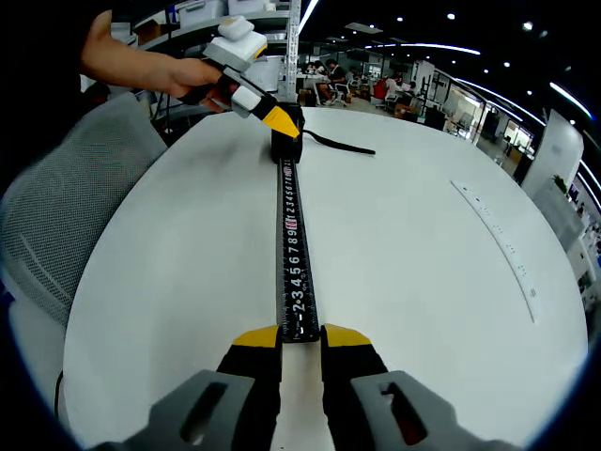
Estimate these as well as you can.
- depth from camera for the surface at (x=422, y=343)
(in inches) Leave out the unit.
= 4.5
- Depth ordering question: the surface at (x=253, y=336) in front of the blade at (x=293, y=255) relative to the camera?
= yes
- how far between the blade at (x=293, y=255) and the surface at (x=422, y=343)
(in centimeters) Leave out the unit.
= 12.6
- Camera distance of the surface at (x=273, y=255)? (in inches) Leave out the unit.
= 6.6
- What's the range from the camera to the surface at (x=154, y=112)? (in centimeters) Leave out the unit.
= 89.8
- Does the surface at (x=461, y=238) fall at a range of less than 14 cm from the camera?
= no
